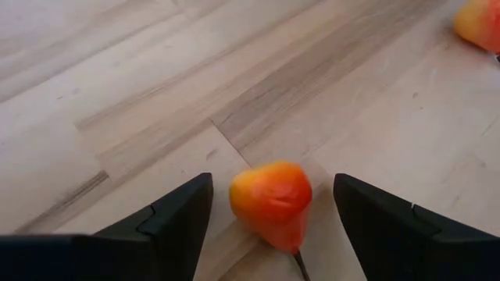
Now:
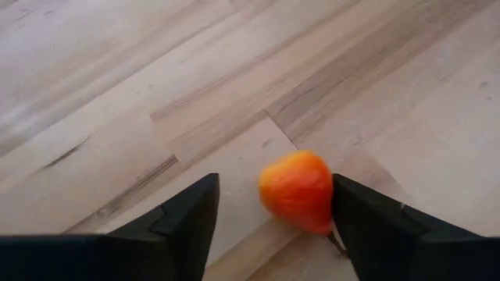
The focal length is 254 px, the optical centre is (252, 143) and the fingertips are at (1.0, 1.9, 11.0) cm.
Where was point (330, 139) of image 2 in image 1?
[278, 148]
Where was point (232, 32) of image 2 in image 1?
[175, 33]
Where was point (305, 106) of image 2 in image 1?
[252, 114]
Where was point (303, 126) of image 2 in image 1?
[250, 135]
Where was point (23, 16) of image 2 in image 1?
out of view
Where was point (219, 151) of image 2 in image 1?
[157, 163]
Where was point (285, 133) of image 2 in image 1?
[231, 142]
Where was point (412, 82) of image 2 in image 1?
[355, 91]
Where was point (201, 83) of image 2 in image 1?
[139, 88]
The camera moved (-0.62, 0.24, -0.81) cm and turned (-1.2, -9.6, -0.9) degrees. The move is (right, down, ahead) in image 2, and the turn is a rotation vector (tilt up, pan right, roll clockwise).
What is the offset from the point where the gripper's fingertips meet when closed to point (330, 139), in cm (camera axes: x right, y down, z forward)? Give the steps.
Match in image 1: (278, 148)
Lens distortion: small
With the camera's turn undone = (278, 148) rotated by (1.2, 9.6, 0.9) degrees = (322, 144)
Shift in x = 322 - 330 = -8 px, too small to triangulate
Estimated depth ~ 12.6 cm
Right of the camera = (x - centre x) * depth / focal length = (330 - 252) * 12.6 / 254 = 3.9 cm
Down from the camera = (y - centre y) * depth / focal length = (139 - 143) * 12.6 / 254 = -0.2 cm
From the fingertips = (right, down, depth) - fingertips = (3.9, -0.2, 12.6) - (1.0, 1.9, 11.0) = (2.9, -2.1, 1.6) cm
Between the fingers? no
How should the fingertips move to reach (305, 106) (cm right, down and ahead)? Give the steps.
Match in image 1: (252, 114)
Lens distortion: small
With the camera's turn undone = (252, 114) rotated by (1.2, 9.6, 0.9) degrees = (296, 108)
Shift in x = 296 - 305 = -9 px, too small to triangulate
Estimated depth ~ 13.3 cm
Right of the camera = (x - centre x) * depth / focal length = (305 - 252) * 13.3 / 254 = 2.8 cm
Down from the camera = (y - centre y) * depth / focal length = (106 - 143) * 13.3 / 254 = -1.9 cm
From the fingertips = (right, down, depth) - fingertips = (2.8, -1.9, 13.3) - (1.0, 1.9, 11.0) = (1.8, -3.8, 2.3) cm
Between the fingers? no
